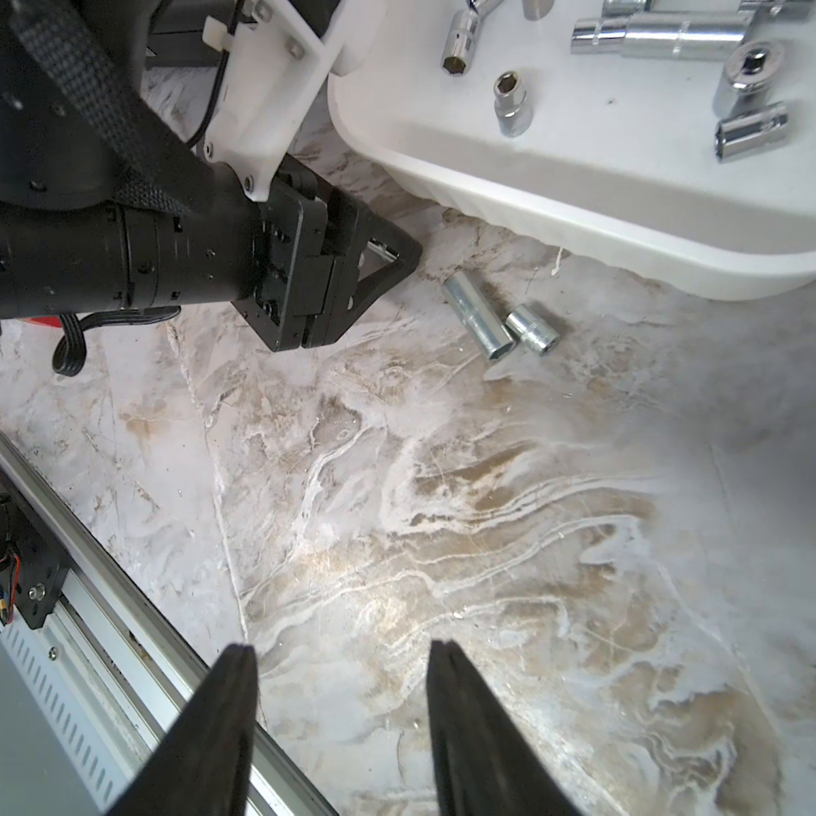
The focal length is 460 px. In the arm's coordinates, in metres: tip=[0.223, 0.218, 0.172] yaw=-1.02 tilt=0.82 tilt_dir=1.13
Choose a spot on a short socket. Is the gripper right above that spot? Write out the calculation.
Short socket: at (749, 72)
Going straight down, the gripper lands at: (506, 571)
Gap right in the picture ≈ 0.116 m
Gap up in the picture ≈ 0.198 m
Picture right, in the arm's axes = (cos(yaw), sin(yaw)) = (cos(-1.02), sin(-1.02)) = (0.523, -0.852)
Picture up, in the arm's axes = (-sin(yaw), cos(yaw)) = (0.852, 0.523)
Move = gap right · picture right + gap up · picture up = 0.116 · (0.523, -0.852) + 0.198 · (0.852, 0.523) = (0.229, 0.005) m
Goal = tip + move = (0.223, 0.218) + (0.229, 0.005) = (0.452, 0.223) m
Distance to move = √(0.229² + 0.005²) = 0.229 m
Lined up (within 0.02 m)? 0.229 ≥ 0.02, so no
